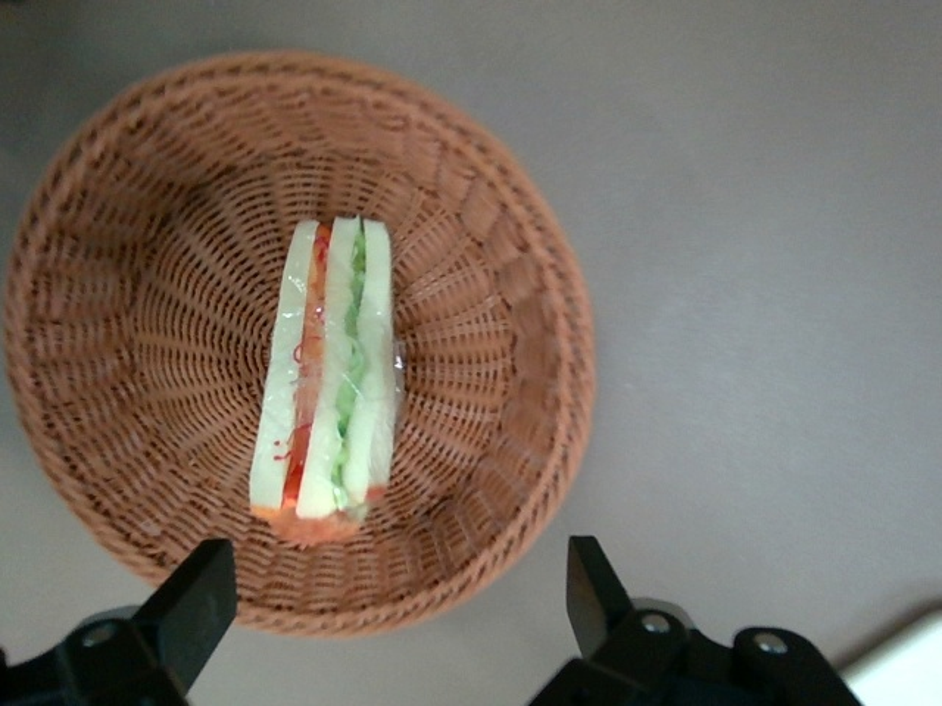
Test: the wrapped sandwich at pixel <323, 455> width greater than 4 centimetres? Yes
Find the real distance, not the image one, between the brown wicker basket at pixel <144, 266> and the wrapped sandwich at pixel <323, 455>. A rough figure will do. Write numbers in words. Eighteen centimetres
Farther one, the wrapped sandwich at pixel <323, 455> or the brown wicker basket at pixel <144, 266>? The brown wicker basket
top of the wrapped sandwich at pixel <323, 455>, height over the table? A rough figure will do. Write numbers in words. Thirteen centimetres
